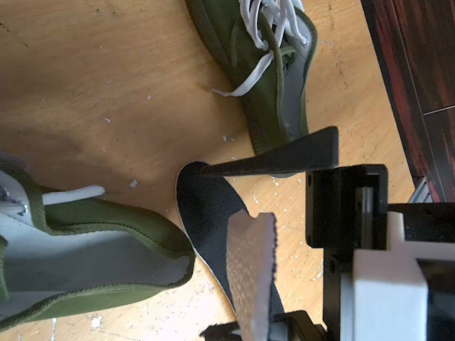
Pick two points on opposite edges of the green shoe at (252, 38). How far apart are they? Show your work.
True size: about 11.2 cm
Opposite edges: (210, 52), (310, 21)
Size in pixels = sqrt((310 - 210)^2 + (52 - 21)^2) = 105 px
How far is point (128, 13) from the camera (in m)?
0.282
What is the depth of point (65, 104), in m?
0.244
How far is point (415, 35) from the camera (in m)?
0.586
